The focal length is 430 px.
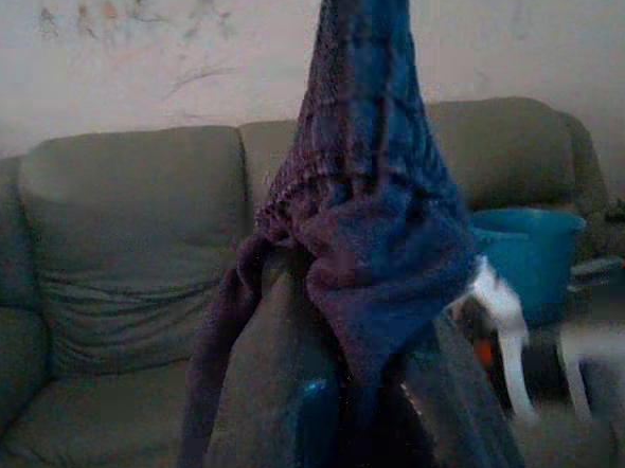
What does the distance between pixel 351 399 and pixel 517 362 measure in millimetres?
296

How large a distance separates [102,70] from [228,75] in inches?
11.71

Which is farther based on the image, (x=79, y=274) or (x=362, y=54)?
(x=79, y=274)

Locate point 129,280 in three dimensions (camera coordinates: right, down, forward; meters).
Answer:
(-0.395, 0.100, 0.916)

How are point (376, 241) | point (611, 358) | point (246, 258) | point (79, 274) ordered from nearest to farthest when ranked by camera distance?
point (376, 241)
point (246, 258)
point (611, 358)
point (79, 274)

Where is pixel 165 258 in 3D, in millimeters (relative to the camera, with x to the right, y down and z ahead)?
(-324, 55, 938)

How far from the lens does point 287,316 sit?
0.063 m

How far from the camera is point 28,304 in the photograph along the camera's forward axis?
911mm

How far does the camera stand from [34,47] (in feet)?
3.151

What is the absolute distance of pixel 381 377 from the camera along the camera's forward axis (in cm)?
6.2

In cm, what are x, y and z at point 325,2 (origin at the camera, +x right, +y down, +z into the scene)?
(0.2, -3.8, 6.9)

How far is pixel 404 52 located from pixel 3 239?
1.066 meters

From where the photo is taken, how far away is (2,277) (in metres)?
0.890

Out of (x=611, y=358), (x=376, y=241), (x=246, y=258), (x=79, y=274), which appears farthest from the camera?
(x=79, y=274)

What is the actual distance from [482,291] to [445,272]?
0.289 metres

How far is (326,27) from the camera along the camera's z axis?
6.9 cm

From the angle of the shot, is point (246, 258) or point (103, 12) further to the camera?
point (103, 12)

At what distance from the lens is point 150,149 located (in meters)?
0.970

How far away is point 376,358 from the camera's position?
6.1cm

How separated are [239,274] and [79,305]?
0.934m

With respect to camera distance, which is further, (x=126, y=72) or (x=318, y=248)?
(x=126, y=72)

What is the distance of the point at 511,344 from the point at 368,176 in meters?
0.303

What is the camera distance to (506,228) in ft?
3.375
